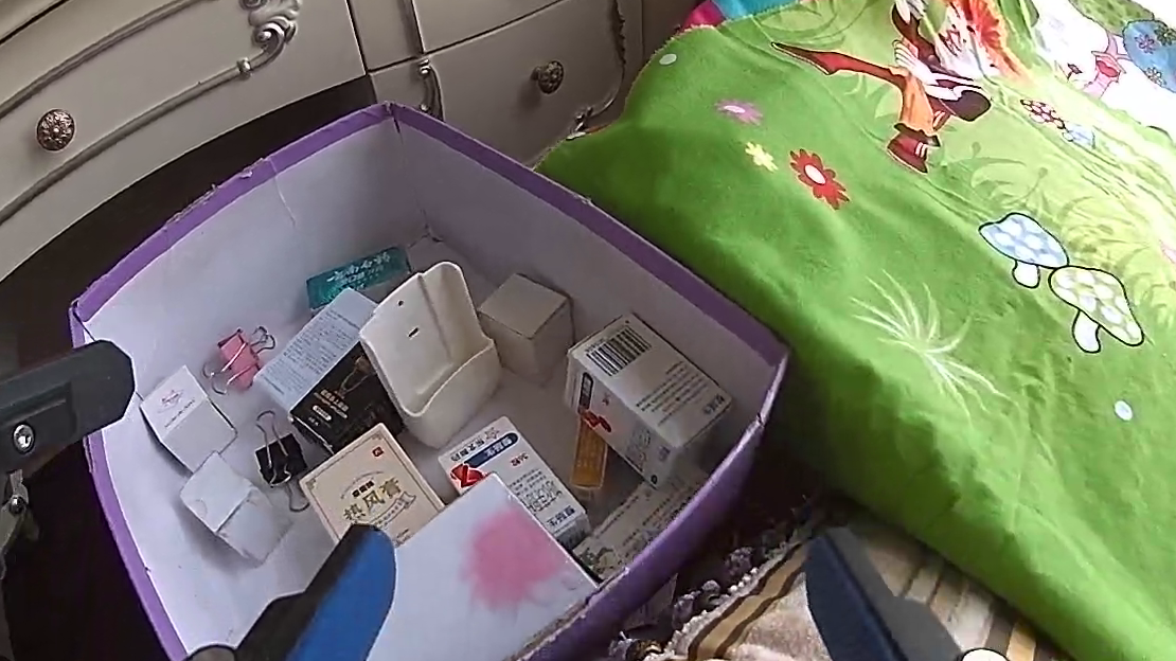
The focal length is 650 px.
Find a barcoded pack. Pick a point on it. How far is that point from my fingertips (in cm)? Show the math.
Where the fingertips would meet: at (606, 535), depth ≈ 12.9 cm
Barcoded pack: at (635, 389), depth ≈ 28.1 cm
Ahead = object depth - fingertip depth = 28.1 - 12.9 = 15.2 cm
Right of the fingertips ≈ 1.3 cm
Down from the fingertips ≈ -2.2 cm
Straight-line distance = sqrt(ahead^2 + right^2 + down^2) = sqrt(15.2^2 + 1.3^2 + (-2.2)^2) = 15.4 cm
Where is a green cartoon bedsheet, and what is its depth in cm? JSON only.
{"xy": [1100, 326], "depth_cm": 24.2}
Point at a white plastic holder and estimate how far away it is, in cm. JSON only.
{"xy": [434, 360], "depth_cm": 33.1}
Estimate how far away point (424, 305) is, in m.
0.321
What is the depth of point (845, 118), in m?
0.321
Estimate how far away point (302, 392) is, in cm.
32.9
